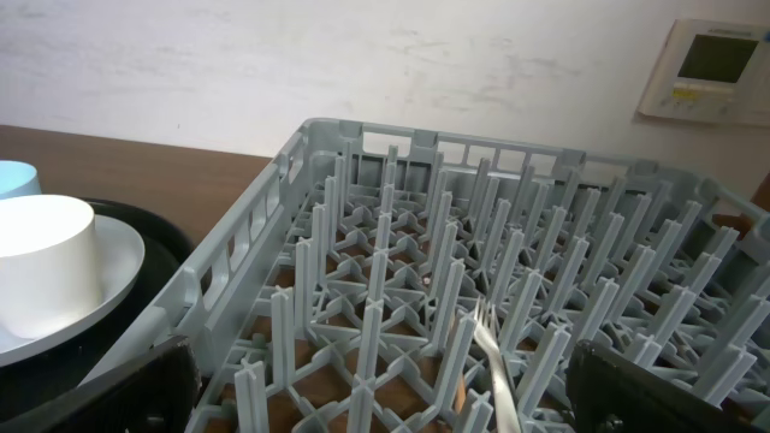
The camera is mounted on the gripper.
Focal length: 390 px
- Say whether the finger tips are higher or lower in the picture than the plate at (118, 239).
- Lower.
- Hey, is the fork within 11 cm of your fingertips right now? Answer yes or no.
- No.
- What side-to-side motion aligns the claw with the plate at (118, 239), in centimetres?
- 25.2 cm left.
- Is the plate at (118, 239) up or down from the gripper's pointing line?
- Down.
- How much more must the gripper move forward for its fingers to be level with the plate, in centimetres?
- 25.1 cm.
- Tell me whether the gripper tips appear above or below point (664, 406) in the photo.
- Above.
